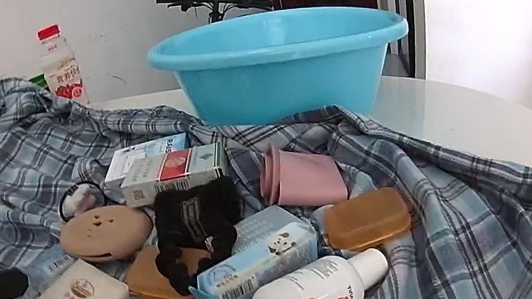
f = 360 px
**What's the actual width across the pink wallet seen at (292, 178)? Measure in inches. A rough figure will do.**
Probably around 3 in.

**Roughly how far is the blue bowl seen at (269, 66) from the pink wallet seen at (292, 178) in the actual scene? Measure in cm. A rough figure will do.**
I'd say 10 cm.

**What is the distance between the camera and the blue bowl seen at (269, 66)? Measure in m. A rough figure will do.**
The camera is 0.29 m from the blue bowl seen at (269, 66).

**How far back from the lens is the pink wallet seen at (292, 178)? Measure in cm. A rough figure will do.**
Looks like 28 cm.

